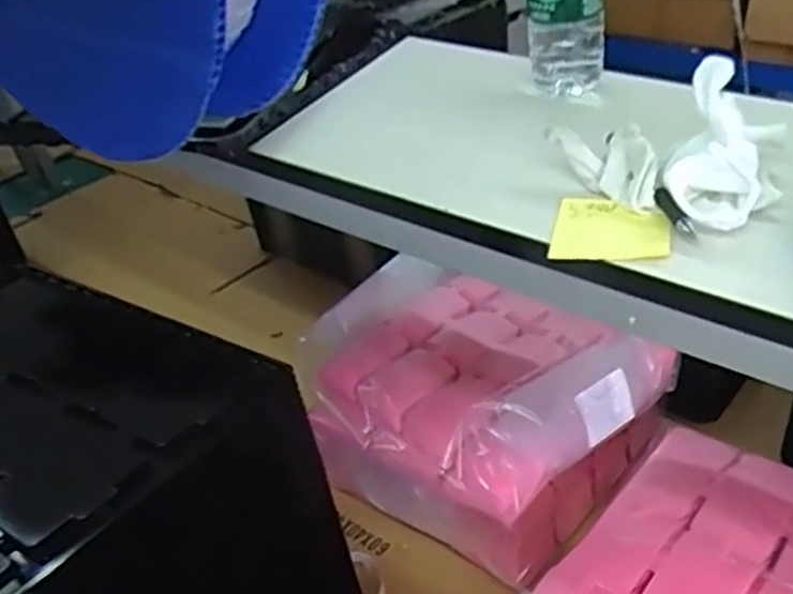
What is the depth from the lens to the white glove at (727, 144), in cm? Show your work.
Edges: (723, 56), (723, 232)
True size across the line of sight: about 11.7 cm
Size in pixels = 232 - 56 = 176 px
Focal length: about 770 px
Distance from the camera = focal length * true size / size in pixels = 770 * 11.7 / 176 = 51.2 cm
